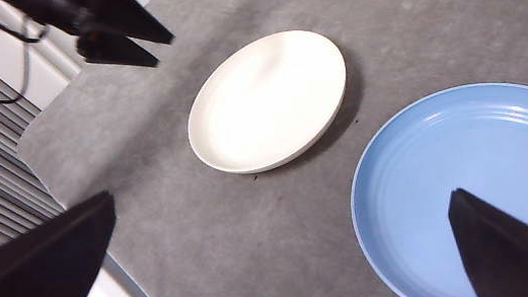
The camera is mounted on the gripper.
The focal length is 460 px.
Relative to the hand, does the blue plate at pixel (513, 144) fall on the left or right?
Right.
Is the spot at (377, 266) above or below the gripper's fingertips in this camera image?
Below.
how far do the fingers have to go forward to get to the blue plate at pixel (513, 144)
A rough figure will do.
About 229 mm.
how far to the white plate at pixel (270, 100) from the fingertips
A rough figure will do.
About 417 mm.
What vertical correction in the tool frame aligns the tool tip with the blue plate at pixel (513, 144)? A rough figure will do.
101 mm down.
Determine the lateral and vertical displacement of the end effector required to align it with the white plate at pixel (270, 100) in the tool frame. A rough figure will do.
14 mm left / 130 mm down.
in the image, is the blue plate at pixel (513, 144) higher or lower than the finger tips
Higher.
